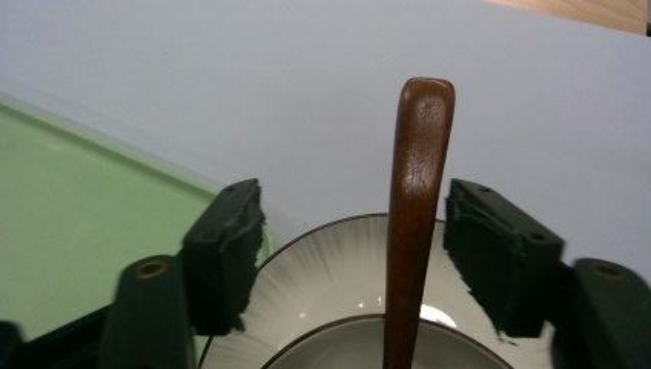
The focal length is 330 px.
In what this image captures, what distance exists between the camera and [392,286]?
9.1 centimetres

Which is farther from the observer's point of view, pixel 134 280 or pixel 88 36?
pixel 88 36

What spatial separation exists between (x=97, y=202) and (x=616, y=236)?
0.32m

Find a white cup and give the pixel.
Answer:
(330, 355)

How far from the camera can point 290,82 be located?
0.820 ft

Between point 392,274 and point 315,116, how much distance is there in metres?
0.17

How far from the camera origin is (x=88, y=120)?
24.1cm

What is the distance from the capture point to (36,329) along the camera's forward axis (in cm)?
18.1

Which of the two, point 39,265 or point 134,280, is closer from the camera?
point 134,280

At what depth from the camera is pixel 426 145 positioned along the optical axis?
9.3 cm

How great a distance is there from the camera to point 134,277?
0.212ft

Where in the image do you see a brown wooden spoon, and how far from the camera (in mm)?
(418, 192), 91 mm

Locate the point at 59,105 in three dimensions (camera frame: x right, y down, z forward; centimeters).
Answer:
(-19.9, -5.9, 24.7)

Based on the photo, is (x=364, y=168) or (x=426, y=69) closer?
(x=364, y=168)

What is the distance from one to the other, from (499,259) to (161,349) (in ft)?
0.22

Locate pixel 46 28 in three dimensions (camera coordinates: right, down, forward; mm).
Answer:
(-237, -132, 282)

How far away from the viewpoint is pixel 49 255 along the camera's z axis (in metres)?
0.20

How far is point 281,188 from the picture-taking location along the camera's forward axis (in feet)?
0.70

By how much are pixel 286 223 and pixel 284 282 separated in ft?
0.14

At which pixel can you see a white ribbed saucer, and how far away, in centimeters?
[330,269], 17.9 centimeters
